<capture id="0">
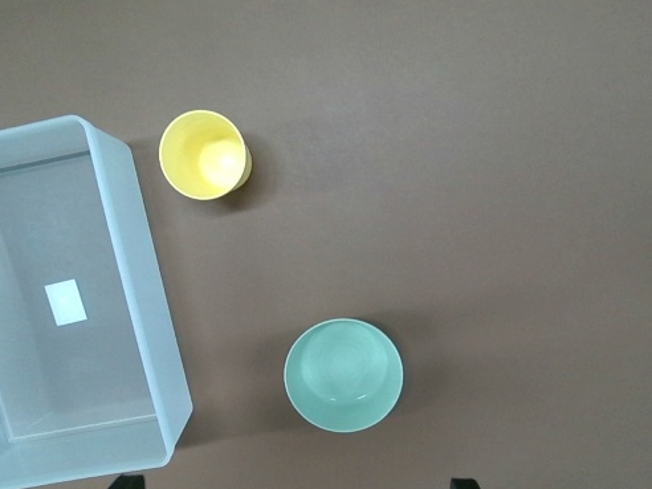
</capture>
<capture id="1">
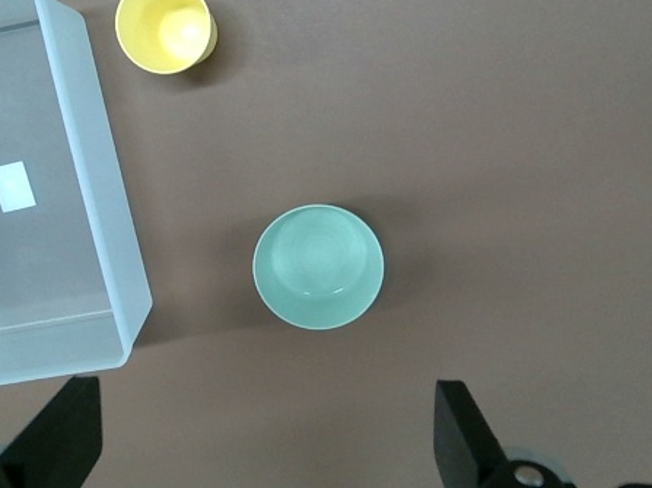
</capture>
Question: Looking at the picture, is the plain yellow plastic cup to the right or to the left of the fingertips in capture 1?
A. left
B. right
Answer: A

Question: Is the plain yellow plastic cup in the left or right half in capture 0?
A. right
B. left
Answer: B

